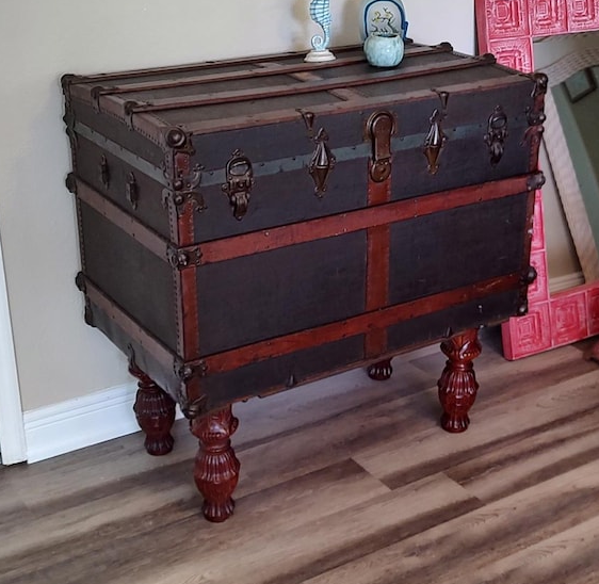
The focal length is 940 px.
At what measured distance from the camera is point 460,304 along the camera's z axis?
2329 mm

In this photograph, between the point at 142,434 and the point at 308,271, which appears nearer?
the point at 308,271

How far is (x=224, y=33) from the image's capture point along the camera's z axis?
2.38 meters

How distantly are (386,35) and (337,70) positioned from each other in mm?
151

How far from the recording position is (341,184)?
2017mm

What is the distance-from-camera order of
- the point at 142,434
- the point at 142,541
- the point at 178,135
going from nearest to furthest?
the point at 178,135
the point at 142,541
the point at 142,434

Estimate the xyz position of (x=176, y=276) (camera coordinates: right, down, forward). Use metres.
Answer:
(-0.25, -0.03, 1.87)

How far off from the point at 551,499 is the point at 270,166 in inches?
42.9

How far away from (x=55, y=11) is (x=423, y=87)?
0.86 metres

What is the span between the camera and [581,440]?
8.32 feet

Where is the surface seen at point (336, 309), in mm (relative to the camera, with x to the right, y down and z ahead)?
(83, 40, 2124)

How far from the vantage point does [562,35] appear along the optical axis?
9.42 feet

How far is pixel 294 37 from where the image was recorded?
2.48 metres

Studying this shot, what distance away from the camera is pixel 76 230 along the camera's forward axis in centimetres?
236

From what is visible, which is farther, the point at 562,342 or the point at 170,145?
the point at 562,342

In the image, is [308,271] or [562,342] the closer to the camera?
[308,271]

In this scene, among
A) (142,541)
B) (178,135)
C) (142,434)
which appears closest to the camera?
(178,135)

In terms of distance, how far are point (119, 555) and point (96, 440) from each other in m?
0.49

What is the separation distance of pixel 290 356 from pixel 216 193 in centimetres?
44

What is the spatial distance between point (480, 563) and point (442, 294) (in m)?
0.63

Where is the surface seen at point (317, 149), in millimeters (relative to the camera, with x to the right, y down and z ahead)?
(36, -295, 1940)

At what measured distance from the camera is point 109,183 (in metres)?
2.09

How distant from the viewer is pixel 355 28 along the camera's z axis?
2.57 meters
